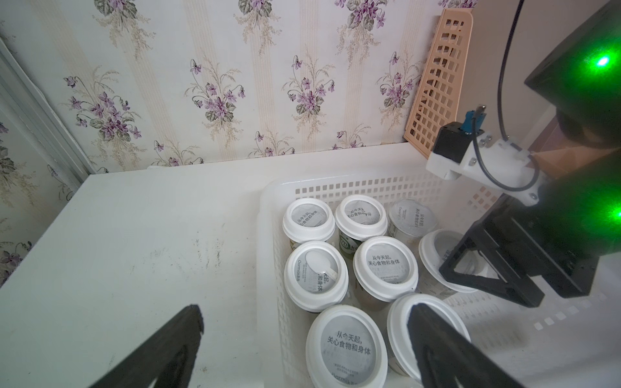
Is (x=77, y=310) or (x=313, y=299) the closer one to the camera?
(x=313, y=299)

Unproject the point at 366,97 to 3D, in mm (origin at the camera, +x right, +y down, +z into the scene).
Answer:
(151, -224, 553)

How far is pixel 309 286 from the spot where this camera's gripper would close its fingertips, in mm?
140

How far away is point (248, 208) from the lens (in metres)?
0.419

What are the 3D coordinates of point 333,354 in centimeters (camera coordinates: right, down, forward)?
(2.3, 13.3, 18.9)

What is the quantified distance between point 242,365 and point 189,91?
0.476 m

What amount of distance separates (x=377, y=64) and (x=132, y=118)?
1.847 ft

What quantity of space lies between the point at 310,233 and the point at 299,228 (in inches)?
0.57

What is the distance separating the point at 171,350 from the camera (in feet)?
0.245

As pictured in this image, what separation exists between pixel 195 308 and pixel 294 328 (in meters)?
0.148

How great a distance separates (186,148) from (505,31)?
2.269 feet

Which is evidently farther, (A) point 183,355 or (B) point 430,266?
(B) point 430,266

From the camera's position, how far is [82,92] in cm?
42.7

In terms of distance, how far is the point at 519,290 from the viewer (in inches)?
6.97

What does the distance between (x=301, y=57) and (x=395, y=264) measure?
43.1 cm

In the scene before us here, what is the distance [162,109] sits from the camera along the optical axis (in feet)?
1.551

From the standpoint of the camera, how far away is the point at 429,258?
9.98 inches

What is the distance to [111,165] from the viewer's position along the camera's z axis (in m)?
0.514

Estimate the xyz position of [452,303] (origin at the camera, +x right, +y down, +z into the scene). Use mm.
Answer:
(198, 142, 294)

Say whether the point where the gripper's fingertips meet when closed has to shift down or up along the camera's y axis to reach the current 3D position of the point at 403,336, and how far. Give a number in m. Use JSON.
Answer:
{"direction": "down", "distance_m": 0.068}

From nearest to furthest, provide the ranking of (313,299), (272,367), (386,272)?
(272,367) < (313,299) < (386,272)

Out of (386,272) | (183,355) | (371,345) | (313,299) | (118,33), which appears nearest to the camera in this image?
(183,355)

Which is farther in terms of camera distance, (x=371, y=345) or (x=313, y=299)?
(x=313, y=299)

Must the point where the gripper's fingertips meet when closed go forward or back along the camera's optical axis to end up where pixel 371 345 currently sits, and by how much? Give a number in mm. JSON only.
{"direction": "forward", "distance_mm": 97}

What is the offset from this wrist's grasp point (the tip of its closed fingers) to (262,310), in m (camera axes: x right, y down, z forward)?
(-0.039, 0.048, 0.096)

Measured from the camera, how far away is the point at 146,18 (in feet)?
1.267

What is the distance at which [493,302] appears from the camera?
296mm
